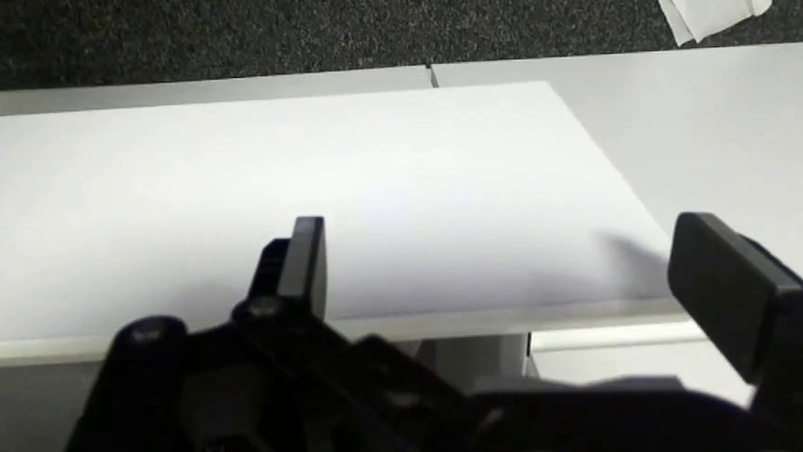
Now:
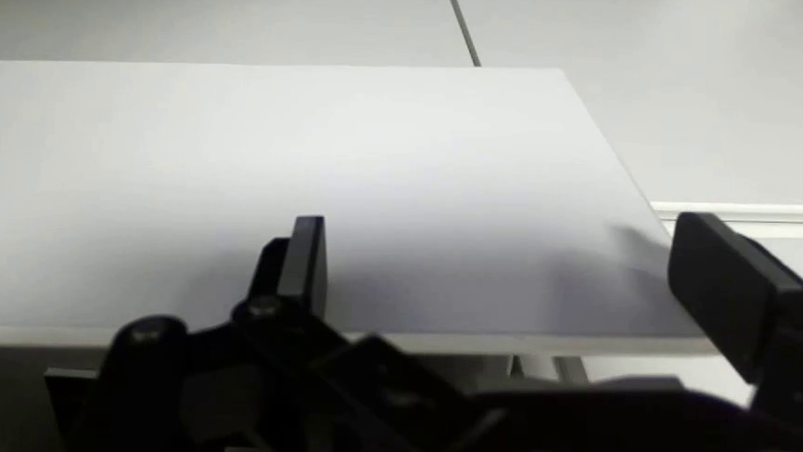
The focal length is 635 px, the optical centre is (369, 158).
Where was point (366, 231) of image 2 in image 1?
hidden
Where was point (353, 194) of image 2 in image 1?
hidden
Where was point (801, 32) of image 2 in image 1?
[756, 110]
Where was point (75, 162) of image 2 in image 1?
hidden
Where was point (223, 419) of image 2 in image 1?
on the gripper
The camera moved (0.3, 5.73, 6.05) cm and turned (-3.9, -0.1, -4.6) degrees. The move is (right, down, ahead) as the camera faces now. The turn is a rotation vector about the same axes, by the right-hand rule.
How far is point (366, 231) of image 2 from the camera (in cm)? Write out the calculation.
In image 1: hidden, so can't triangulate
Estimated depth ≈ 19.3 cm
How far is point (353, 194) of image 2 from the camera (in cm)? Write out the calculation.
In image 1: hidden, so can't triangulate
Estimated depth ≈ 20.8 cm
